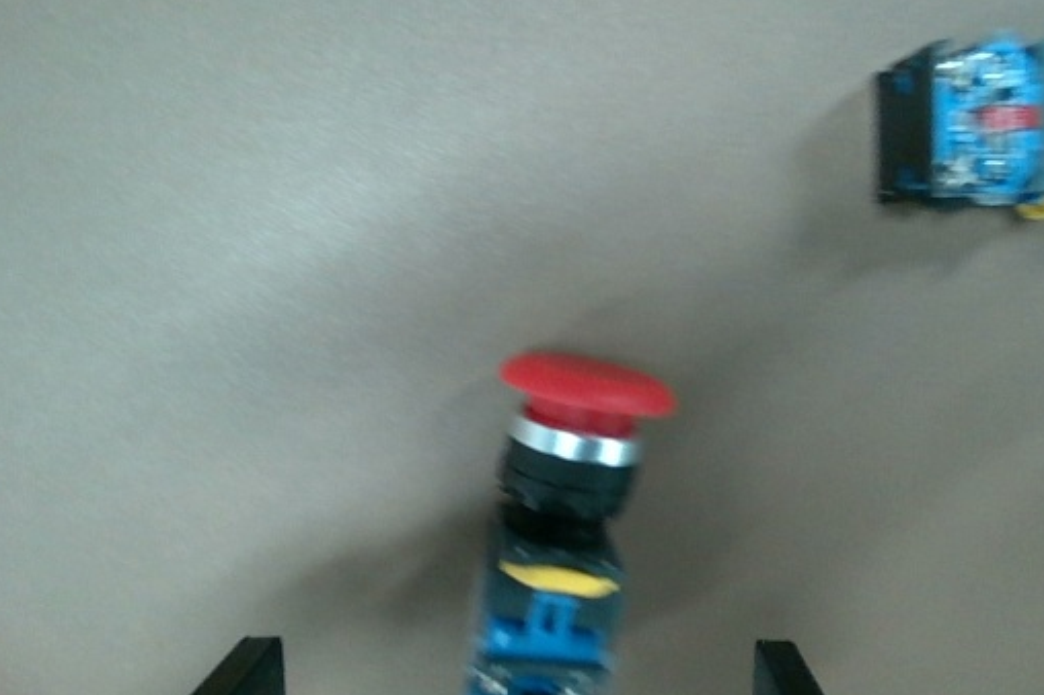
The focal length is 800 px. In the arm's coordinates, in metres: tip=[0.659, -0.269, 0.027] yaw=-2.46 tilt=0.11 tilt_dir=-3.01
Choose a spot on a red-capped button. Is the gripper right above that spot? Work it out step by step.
Red-capped button: pixel (562, 543)
Where the gripper would land: (520, 649)
Gap right in the picture ≈ 0.010 m
Gap up in the picture ≈ 0.022 m
Picture right, in the arm's axes = (cos(yaw), sin(yaw)) = (cos(-2.46), sin(-2.46)) = (-0.777, -0.630)
Picture up, in the arm's axes = (-sin(yaw), cos(yaw)) = (0.630, -0.777)
Move = gap right * picture right + gap up * picture up = 0.010 * (-0.777, -0.630) + 0.022 * (0.630, -0.777) = (0.006, -0.023) m
Goal = tip + move = (0.659, -0.269) + (0.006, -0.023) = (0.665, -0.292) m
Length of the move = sqrt(0.006^2 + (-0.023)^2) = 0.024 m
Lined up (within 0.02 m)? 0.024 >= 0.02, so no
